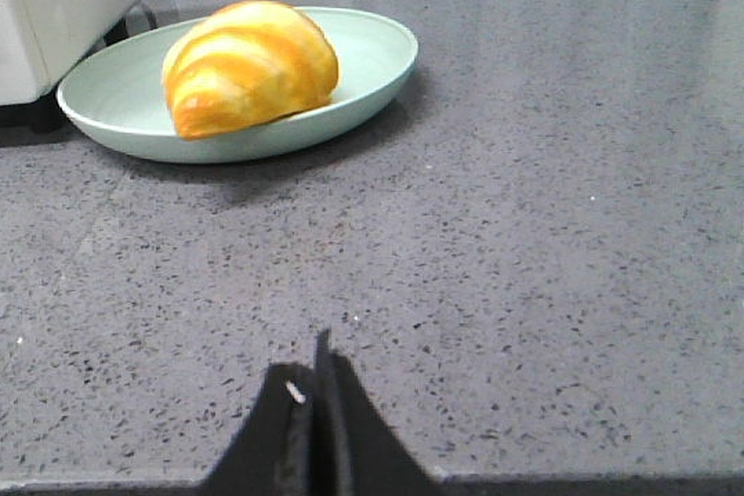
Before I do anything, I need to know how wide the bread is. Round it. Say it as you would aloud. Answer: eight centimetres
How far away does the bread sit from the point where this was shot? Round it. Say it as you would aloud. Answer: twenty-eight centimetres
